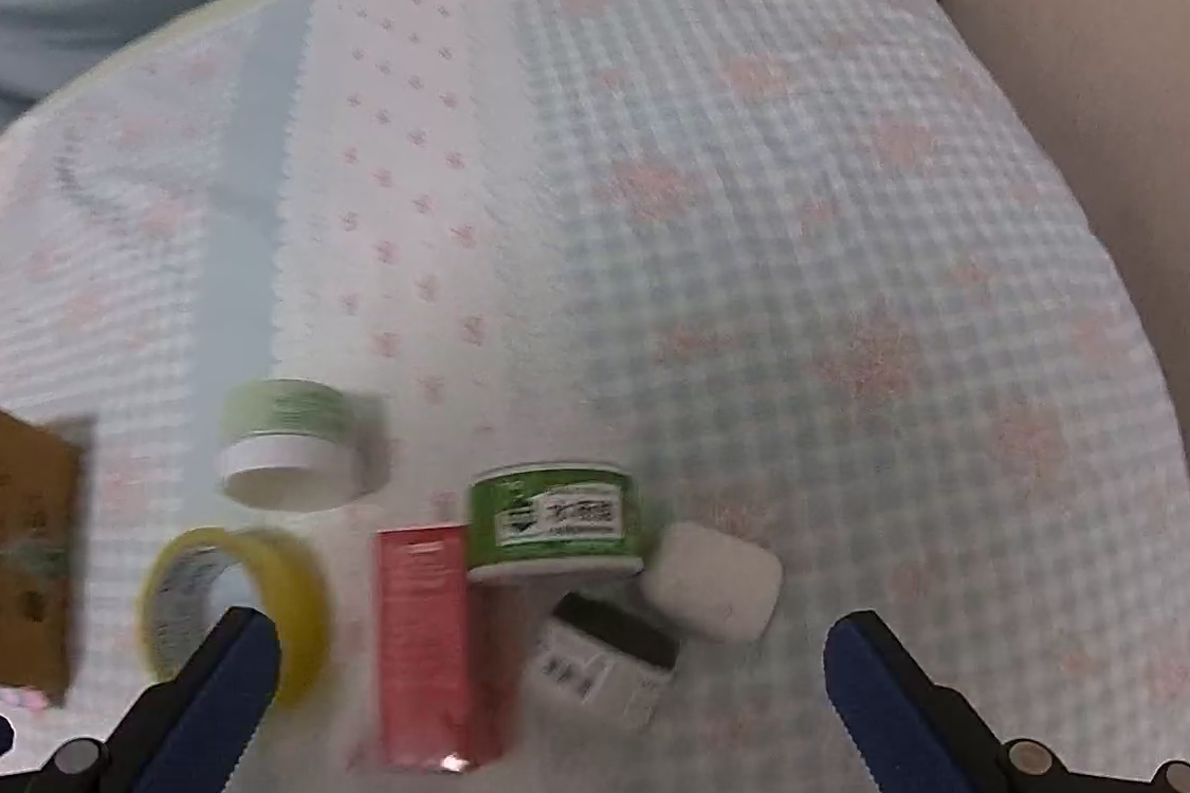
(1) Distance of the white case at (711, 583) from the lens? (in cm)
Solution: 25.6
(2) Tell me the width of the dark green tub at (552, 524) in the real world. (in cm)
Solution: 4.1
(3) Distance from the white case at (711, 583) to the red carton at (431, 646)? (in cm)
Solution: 11.7
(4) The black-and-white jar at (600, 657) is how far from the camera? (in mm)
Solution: 224
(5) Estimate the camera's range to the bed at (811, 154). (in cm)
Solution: 33.5
